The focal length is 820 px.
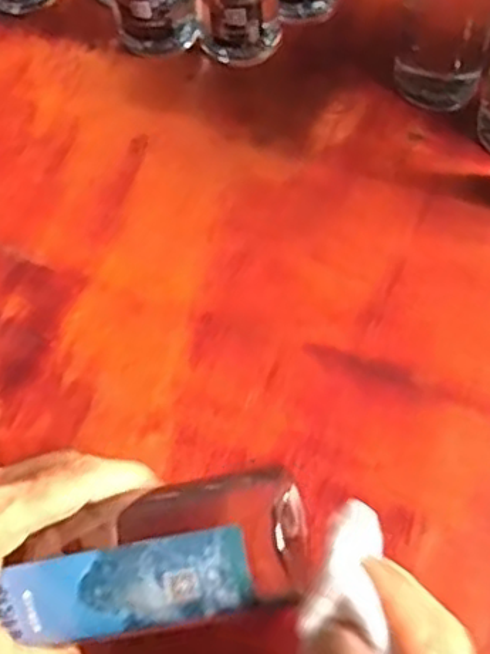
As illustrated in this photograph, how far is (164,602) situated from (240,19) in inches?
13.67

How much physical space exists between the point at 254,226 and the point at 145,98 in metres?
0.124

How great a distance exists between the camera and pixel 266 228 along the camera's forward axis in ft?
1.537

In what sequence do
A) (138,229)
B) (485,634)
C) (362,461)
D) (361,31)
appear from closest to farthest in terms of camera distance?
1. (485,634)
2. (362,461)
3. (138,229)
4. (361,31)

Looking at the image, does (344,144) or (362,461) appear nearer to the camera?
(362,461)

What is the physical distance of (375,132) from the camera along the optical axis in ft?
1.619

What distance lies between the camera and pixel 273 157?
491 mm

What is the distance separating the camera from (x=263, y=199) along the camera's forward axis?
0.478 meters

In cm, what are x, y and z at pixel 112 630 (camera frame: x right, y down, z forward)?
(-4.8, 11.1, 31.1)

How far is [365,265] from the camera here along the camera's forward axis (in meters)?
0.451

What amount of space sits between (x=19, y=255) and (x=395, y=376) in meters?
0.223

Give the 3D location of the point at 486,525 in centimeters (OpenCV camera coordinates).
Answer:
(11.3, 9.2, 38.2)

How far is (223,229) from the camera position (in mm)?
470

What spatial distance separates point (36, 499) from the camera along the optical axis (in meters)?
0.315

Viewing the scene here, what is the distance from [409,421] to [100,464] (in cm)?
16.1

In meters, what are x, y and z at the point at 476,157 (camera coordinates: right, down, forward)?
(0.139, -0.102, 0.482)

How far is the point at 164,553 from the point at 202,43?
358mm

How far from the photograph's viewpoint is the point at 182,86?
52.5 centimetres

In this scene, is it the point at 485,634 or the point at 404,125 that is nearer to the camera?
the point at 485,634

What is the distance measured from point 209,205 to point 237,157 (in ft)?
0.128

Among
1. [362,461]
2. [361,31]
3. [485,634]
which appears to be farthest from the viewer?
[361,31]

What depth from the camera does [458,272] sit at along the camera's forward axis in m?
0.443

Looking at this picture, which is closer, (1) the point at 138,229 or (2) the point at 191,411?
(2) the point at 191,411
